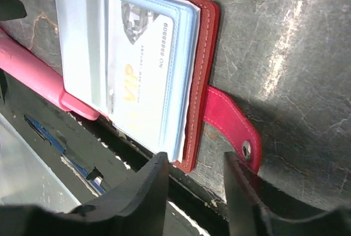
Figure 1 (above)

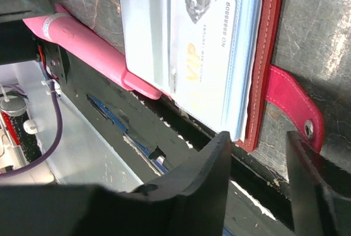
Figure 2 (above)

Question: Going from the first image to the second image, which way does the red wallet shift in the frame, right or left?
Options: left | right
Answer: right

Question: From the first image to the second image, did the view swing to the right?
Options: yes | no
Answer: no

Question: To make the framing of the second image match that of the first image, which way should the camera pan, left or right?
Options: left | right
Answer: right

